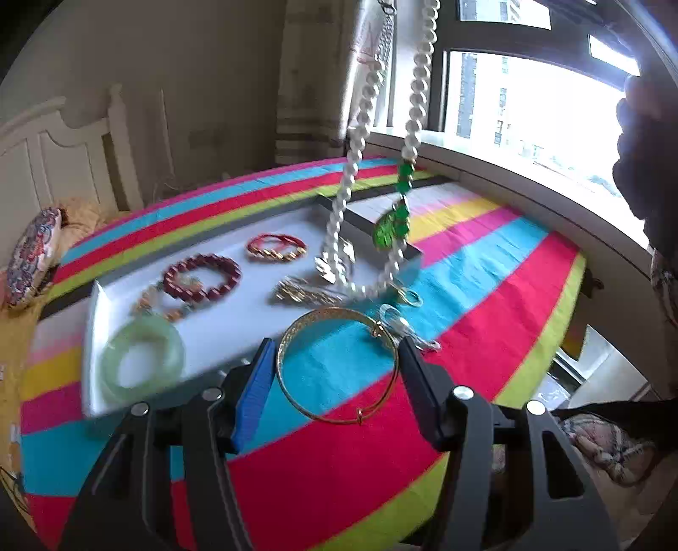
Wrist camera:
Q1. Estimate the camera's range to the point at (226, 200). Use inches.
A1. 16.0 inches

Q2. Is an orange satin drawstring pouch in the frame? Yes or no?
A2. no

Q3. In this picture, how far from the camera is the striped counter at (487, 297), in inches? If something is missing from the image, reply None.
A3. 8.7 inches

